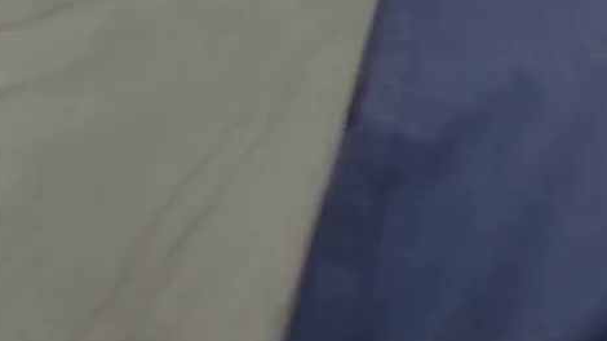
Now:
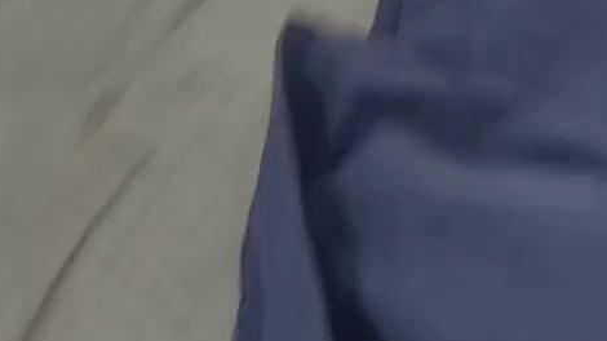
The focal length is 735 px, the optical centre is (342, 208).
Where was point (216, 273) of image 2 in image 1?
out of view
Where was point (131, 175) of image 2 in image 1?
out of view
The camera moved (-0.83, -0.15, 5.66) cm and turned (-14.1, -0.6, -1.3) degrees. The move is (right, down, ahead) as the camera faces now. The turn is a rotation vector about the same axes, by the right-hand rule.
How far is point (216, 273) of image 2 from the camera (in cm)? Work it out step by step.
In image 1: out of view, so can't triangulate
Depth by eye ≈ 17.0 cm
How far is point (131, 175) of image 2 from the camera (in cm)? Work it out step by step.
In image 1: out of view, so can't triangulate
Depth by eye ≈ 18.0 cm
